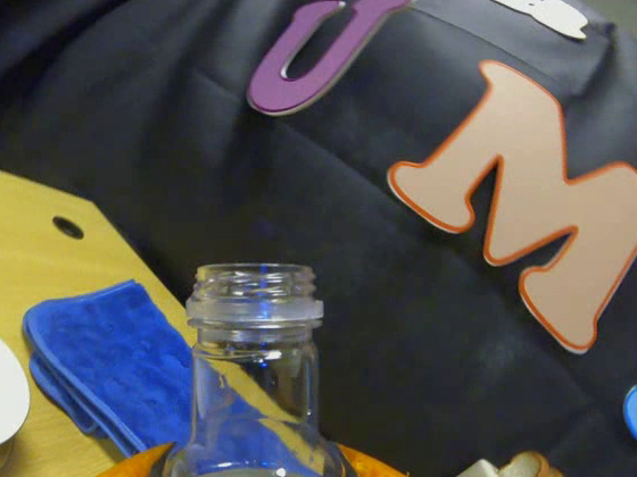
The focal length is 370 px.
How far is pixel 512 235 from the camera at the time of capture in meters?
0.411

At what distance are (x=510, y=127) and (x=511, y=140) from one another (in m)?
0.022

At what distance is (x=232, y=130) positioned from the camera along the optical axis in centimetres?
55.8

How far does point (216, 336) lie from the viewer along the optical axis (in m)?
0.084

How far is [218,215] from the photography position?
0.539 m

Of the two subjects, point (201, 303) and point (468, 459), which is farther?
point (468, 459)

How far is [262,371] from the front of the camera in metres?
0.084

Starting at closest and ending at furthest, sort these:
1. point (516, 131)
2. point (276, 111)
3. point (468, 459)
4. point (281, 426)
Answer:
point (281, 426) → point (468, 459) → point (516, 131) → point (276, 111)

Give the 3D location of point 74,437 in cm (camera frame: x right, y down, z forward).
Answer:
(-18.6, 17.1, 19.1)

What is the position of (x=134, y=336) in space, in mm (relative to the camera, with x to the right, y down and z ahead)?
(-199, 118, 342)

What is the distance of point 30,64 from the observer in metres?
0.451

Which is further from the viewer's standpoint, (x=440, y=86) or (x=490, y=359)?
(x=440, y=86)

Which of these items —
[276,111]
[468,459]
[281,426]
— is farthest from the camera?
[276,111]

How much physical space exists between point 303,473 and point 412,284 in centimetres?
38.1

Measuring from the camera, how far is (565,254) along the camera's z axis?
390mm

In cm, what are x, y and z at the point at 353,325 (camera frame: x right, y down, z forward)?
(4.7, 12.5, 45.1)

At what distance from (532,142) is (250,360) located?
1.633 ft

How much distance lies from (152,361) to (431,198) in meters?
0.396

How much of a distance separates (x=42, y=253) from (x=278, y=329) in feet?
1.559

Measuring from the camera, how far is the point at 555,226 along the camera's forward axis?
1.308ft

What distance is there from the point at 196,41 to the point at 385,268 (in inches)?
24.30

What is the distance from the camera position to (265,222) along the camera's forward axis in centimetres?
51.4
